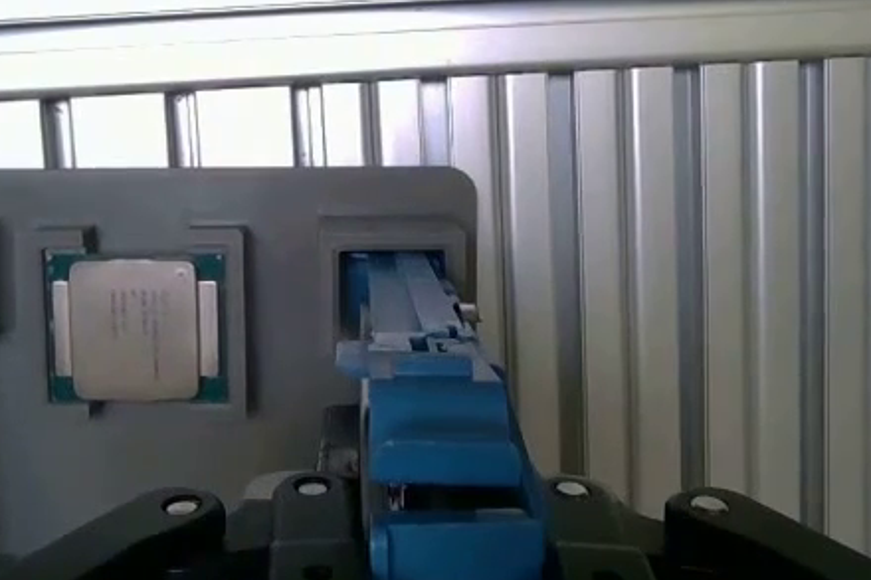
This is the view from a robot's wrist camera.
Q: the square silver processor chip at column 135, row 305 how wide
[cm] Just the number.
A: 3.8
